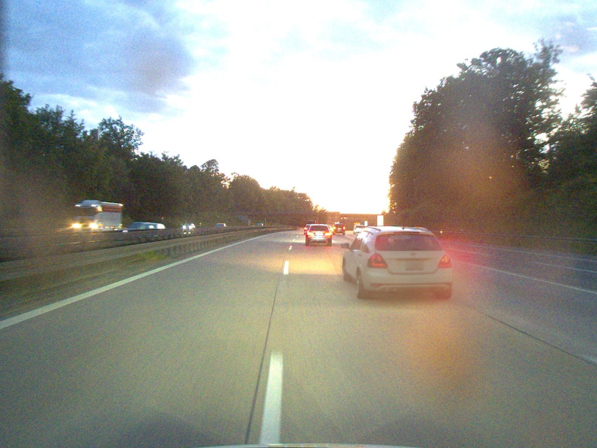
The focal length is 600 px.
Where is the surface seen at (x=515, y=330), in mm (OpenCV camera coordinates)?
(3156, 1480, 8873)

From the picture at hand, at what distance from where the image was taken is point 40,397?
5.14 meters

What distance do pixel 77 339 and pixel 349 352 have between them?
351 cm

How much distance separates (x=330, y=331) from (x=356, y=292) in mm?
4993

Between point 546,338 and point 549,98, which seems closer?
point 546,338

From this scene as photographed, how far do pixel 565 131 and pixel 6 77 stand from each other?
6473 centimetres

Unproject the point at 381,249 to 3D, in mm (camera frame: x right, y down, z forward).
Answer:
(1448, 420, 10599)

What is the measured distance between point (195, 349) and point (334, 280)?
9.04 meters

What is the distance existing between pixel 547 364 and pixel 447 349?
1182 millimetres

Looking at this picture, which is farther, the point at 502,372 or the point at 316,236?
the point at 316,236

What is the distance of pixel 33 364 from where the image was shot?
6.33 meters

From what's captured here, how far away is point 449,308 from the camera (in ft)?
36.1

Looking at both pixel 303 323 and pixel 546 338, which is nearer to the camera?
pixel 546 338

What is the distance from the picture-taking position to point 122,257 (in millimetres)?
17796

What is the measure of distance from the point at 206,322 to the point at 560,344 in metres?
4.95

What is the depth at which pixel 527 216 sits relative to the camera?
58981 millimetres

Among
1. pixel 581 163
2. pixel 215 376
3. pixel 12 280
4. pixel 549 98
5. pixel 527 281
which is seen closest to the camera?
pixel 215 376

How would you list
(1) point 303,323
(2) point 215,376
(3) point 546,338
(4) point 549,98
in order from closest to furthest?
(2) point 215,376 < (3) point 546,338 < (1) point 303,323 < (4) point 549,98

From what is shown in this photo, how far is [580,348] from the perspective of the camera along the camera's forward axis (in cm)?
761

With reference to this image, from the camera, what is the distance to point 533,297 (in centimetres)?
1274

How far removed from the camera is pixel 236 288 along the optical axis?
45.7ft

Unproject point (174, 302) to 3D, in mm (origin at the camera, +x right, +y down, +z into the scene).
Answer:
(-2349, 1411, 11336)

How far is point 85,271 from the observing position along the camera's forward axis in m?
15.9
